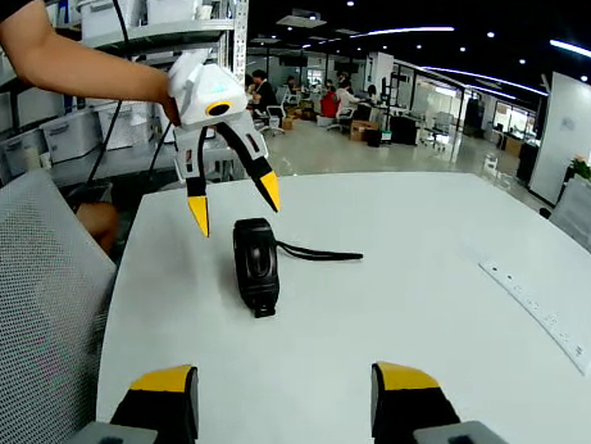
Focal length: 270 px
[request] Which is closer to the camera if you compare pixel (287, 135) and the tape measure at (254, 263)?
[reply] It's the tape measure at (254, 263).
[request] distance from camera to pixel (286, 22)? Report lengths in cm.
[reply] The depth is 436.3 cm.
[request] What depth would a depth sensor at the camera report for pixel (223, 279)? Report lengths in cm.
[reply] 34.2 cm.
